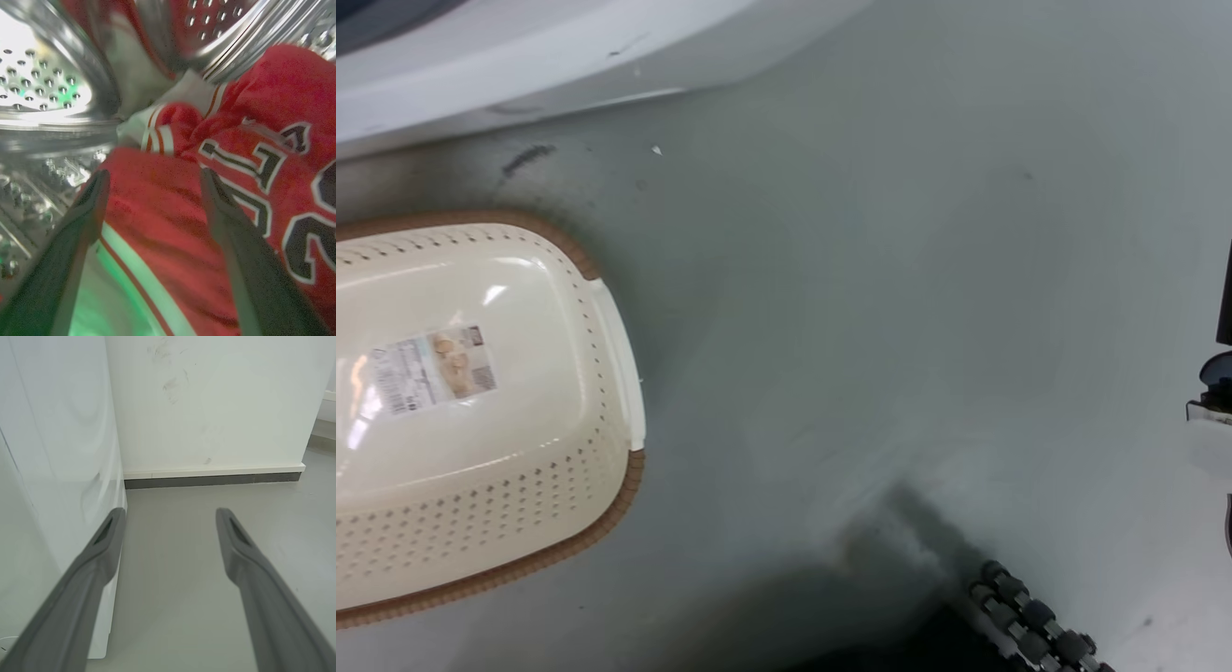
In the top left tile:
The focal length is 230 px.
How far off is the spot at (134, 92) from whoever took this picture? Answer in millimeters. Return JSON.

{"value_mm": 291}

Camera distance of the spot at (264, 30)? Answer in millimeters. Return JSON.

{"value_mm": 249}

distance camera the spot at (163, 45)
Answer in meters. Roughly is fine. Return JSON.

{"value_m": 0.26}

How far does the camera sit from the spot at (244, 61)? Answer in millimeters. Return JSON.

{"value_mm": 261}

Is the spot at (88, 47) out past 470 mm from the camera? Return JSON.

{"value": false}

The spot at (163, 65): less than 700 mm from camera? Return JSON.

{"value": true}

